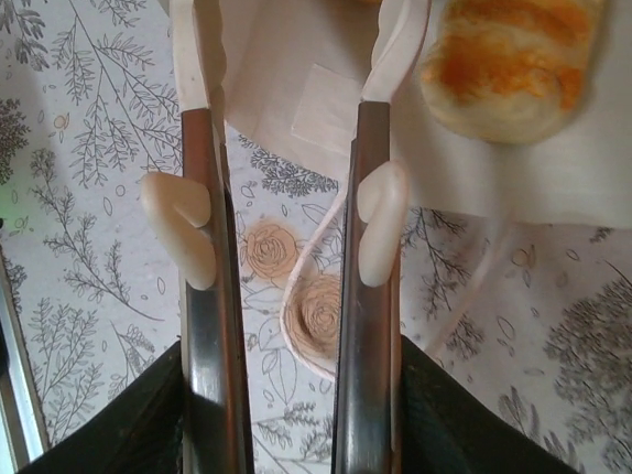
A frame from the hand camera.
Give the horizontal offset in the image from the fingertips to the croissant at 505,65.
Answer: Just about 9.1 centimetres to the right.
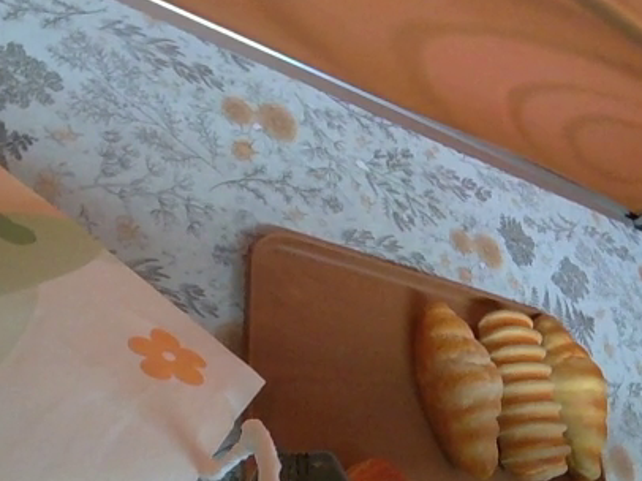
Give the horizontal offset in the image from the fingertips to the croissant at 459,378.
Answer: Just about 12.8 centimetres to the right.
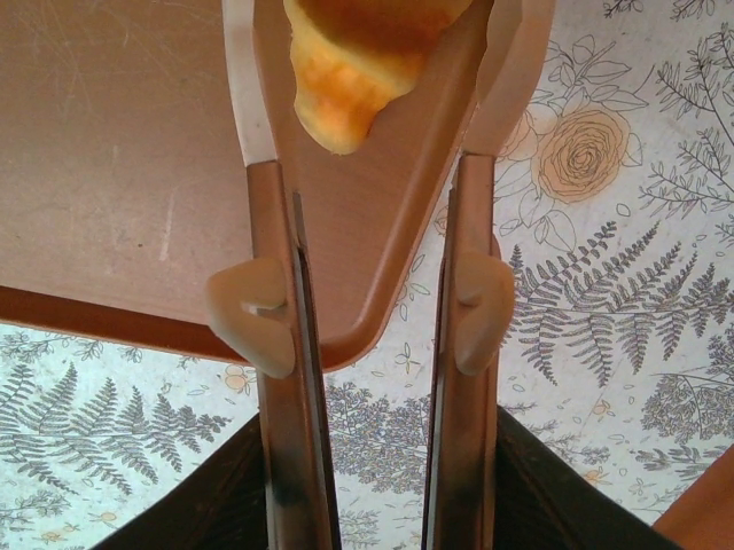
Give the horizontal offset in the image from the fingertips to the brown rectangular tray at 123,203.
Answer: Just about 9.8 centimetres to the left.
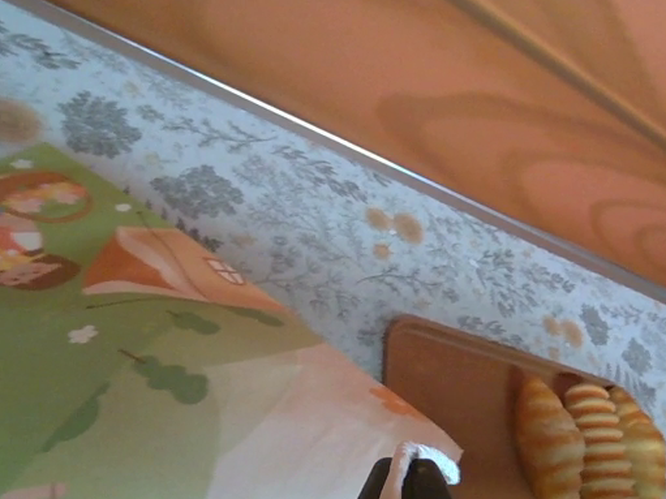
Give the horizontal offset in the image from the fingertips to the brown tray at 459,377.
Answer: Just about 5.9 centimetres to the right.
